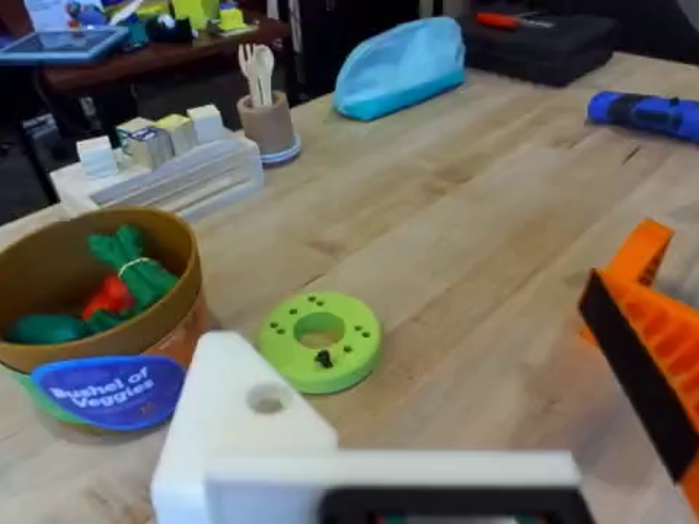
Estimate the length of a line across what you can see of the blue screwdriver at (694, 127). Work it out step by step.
Actual size ≈ 4.2 cm
Edges: (693, 141), (698, 102)
Size in the image = √((698 − 693)² + (141 − 102)²) = 39 px
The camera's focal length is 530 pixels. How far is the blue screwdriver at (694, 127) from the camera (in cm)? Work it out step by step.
Distance = focal length × actual size ÷ size in the image = 530 × 4.2 ÷ 39 = 57.1 cm
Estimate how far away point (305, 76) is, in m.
2.801
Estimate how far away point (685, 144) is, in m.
0.610
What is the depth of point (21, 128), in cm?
135.4
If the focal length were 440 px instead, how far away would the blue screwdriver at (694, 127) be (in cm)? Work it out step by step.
Distance = focal length × actual size ÷ size in the image = 440 × 4.2 ÷ 39 = 47.4 cm
